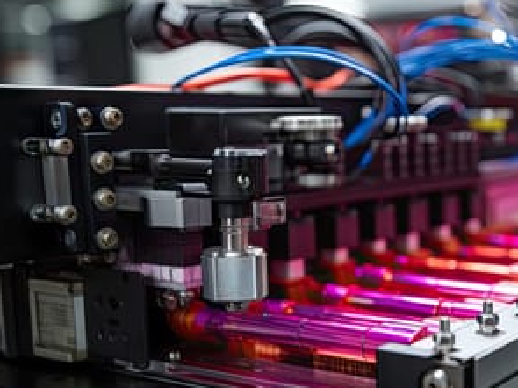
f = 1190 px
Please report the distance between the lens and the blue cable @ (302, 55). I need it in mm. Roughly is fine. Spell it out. one thousand twenty-six millimetres
